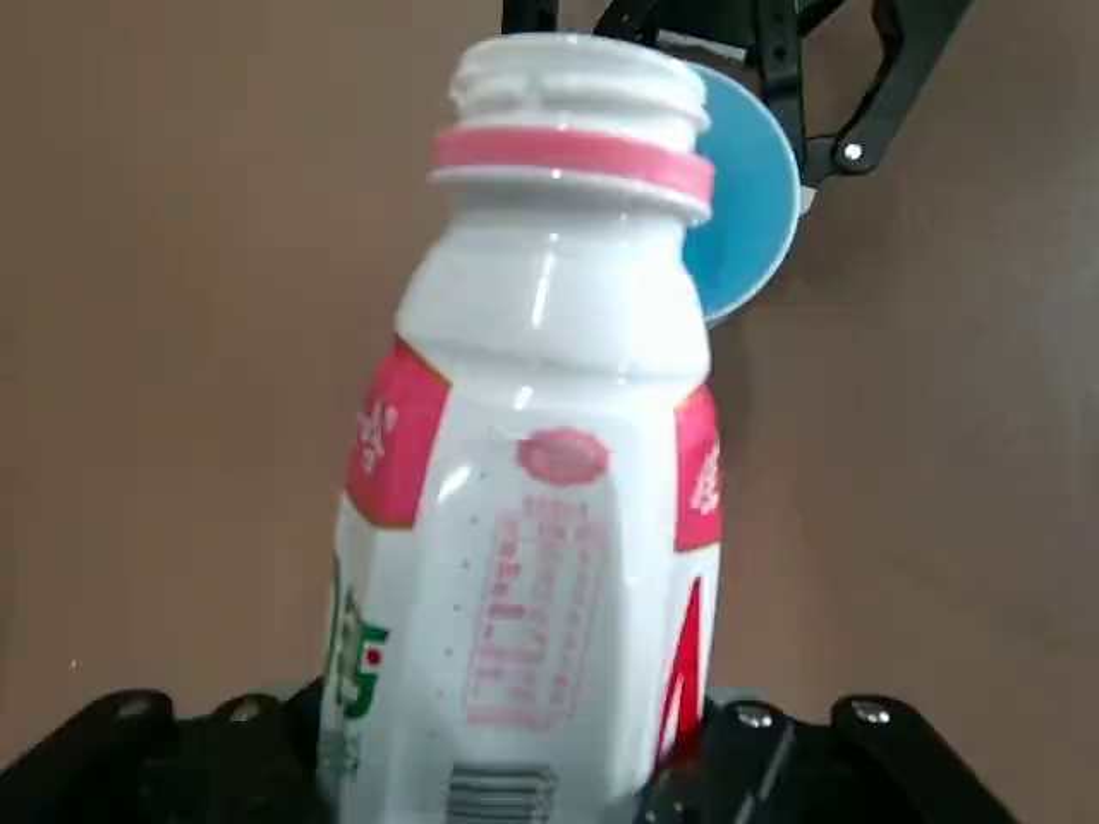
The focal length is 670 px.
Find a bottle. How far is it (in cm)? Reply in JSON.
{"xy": [550, 517], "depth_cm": 8.5}
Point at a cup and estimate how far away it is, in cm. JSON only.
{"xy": [752, 191], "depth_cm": 18.1}
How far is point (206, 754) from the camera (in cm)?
8.9
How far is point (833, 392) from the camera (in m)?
0.25
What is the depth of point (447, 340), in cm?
8.8
